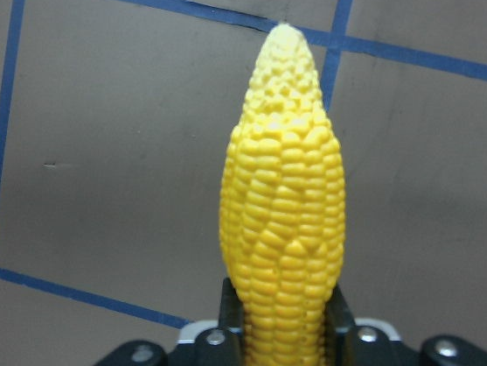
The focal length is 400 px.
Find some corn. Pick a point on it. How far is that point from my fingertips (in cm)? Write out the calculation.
Where the fingertips would meet: at (278, 302), depth ≈ 16.0 cm
Corn: at (282, 195), depth ≈ 12.3 cm
Forward = object depth - fingertip depth = 12.3 - 16.0 = -3.7 cm
Right of the fingertips ≈ -0.1 cm
Down from the fingertips ≈ -4.6 cm
Straight-line distance = √(forward² + right² + down²) = √((-3.7)² + (-0.1)² + (-4.6)²) = 5.9 cm
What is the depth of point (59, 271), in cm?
33.1
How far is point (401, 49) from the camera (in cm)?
27.9
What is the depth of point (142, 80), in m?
0.302
